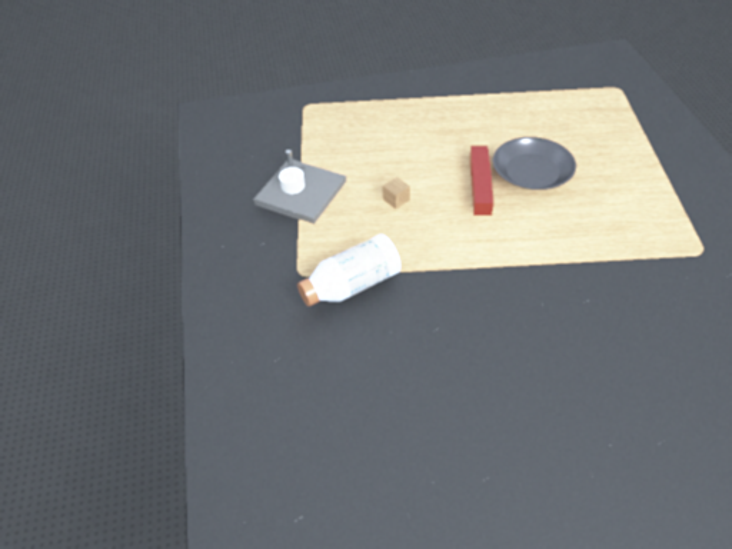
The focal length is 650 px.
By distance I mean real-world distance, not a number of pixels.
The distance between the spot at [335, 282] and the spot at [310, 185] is 0.214 metres.
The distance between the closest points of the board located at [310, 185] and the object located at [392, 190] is 0.064 metres.
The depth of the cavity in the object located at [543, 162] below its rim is 0.015 metres.
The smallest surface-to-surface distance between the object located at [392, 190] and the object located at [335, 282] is 0.087 metres.
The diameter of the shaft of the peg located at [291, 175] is 0.033 metres.
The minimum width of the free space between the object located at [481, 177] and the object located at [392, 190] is 0.086 metres.
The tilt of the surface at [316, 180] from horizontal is 0 deg.
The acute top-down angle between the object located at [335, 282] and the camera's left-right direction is 31 deg.
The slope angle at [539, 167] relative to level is 0 deg.
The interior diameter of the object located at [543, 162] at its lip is 0.110 metres.
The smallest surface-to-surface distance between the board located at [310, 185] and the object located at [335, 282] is 0.096 metres.
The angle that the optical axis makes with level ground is 49 deg.
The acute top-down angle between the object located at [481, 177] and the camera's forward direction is 6 deg.
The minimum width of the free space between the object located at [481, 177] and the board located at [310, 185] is 0.178 metres.
